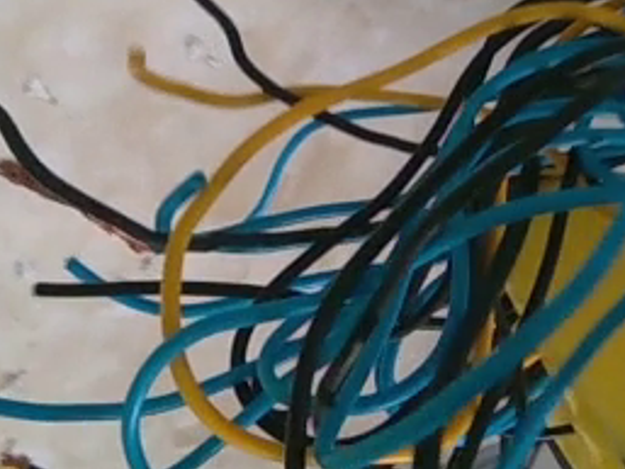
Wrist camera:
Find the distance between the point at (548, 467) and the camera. 29.6 inches
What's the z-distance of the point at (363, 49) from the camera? 13.3 inches
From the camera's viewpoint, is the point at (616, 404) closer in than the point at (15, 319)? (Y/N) Y
